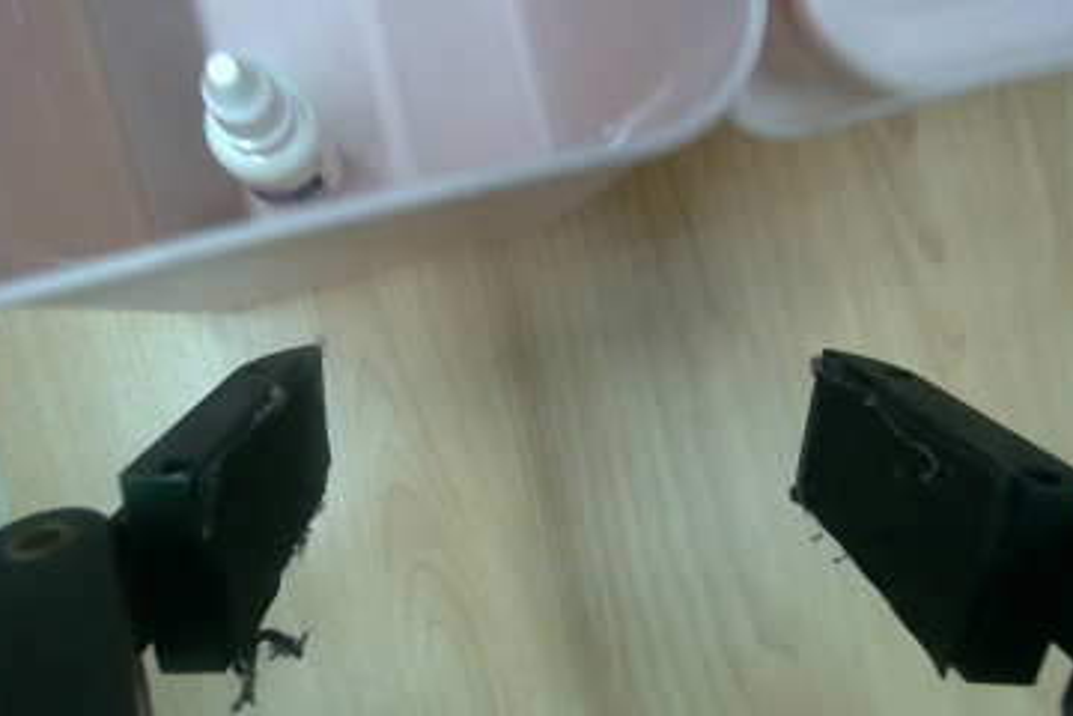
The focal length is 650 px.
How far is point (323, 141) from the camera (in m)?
0.180
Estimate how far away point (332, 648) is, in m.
0.230
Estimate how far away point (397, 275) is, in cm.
22.8
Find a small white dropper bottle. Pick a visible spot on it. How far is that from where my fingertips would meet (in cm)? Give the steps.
Where the fingertips would meet: at (551, 395), depth ≈ 11.2 cm
Small white dropper bottle: at (266, 138), depth ≈ 15.5 cm
Forward = object depth − fingertip depth = 15.5 − 11.2 = 4.3 cm
Right of the fingertips ≈ -6.5 cm
Down from the fingertips ≈ -5.9 cm
Straight-line distance = √(forward² + right² + down²) = √(4.3² + (-6.5)² + (-5.9)²) = 9.8 cm
